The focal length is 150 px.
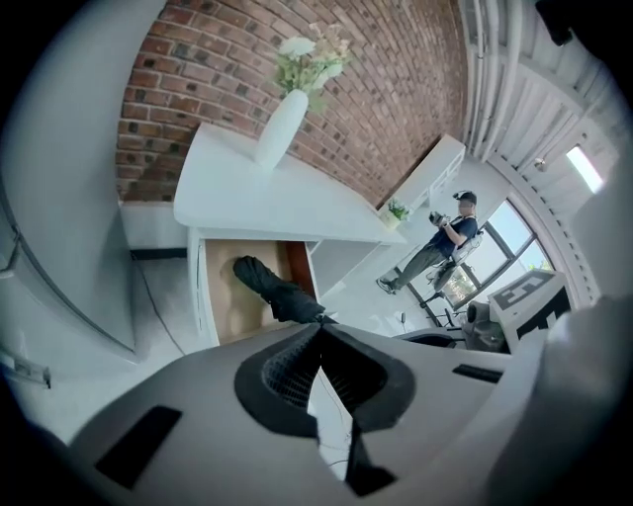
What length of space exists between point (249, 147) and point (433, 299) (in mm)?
3350

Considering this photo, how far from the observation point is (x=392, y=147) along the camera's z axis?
1040mm

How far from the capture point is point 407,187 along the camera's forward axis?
4.830ft

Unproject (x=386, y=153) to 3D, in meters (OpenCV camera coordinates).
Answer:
(0.569, -0.820, 1.071)

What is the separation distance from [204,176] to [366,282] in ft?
6.144

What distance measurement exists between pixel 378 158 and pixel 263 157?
3.650 ft

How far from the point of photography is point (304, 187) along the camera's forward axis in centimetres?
42.1

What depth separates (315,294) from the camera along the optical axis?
43.8 centimetres

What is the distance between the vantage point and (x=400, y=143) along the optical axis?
1.045 metres

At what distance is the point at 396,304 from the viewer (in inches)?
72.55

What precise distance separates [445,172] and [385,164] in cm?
81.2

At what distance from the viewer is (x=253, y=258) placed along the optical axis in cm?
35.9

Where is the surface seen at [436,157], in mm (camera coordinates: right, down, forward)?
(1287, -1018, 1222)

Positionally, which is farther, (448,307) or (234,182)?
(448,307)

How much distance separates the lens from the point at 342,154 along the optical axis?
883 mm

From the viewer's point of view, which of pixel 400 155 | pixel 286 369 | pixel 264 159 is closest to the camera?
pixel 286 369

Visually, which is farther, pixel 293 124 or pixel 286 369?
pixel 293 124

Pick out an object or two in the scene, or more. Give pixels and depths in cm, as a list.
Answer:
- umbrella [278, 292]: 31.9 cm
